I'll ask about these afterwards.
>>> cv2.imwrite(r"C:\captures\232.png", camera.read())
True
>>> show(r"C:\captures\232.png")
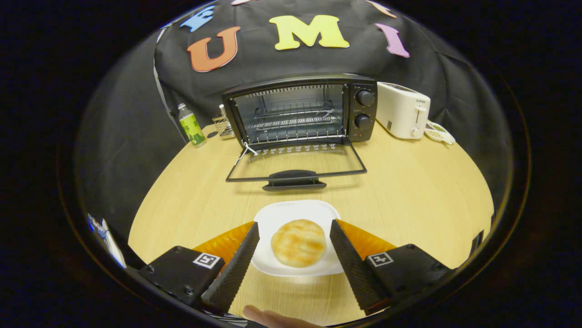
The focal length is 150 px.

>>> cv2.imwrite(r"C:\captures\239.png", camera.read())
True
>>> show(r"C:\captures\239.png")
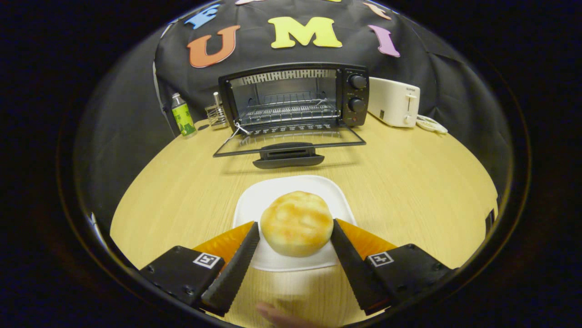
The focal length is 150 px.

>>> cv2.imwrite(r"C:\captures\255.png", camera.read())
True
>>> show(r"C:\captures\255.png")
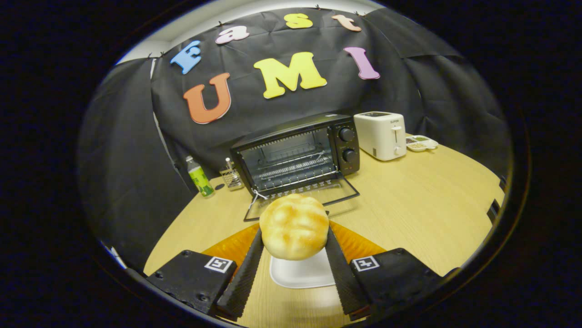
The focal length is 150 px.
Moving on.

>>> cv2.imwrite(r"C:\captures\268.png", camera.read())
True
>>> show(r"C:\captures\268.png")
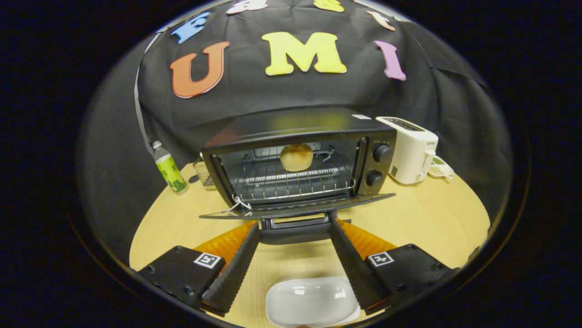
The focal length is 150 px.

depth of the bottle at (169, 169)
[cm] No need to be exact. 32
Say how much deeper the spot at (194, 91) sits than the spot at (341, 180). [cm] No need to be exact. 10
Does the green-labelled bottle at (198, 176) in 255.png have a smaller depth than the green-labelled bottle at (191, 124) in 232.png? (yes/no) no
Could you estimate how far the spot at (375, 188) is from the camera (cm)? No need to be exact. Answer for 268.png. 28
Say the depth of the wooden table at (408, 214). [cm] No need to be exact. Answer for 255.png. 22
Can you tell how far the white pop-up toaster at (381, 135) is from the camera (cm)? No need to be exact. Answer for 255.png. 39
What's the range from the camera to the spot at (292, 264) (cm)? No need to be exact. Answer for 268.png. 20
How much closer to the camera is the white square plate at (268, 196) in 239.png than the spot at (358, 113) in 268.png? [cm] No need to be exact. 11
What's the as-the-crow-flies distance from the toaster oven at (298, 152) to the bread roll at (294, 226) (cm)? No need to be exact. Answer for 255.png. 51
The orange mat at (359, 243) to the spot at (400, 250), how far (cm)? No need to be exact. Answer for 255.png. 3
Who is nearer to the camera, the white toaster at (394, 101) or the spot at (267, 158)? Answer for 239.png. spot at (267, 158)
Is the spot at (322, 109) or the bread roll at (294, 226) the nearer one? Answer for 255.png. bread roll at (294, 226)
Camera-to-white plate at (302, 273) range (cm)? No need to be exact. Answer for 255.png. 17
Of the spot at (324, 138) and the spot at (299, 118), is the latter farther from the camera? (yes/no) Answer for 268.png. yes
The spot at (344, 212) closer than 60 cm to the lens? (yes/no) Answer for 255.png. yes
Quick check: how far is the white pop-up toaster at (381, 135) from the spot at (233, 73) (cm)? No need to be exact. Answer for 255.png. 81
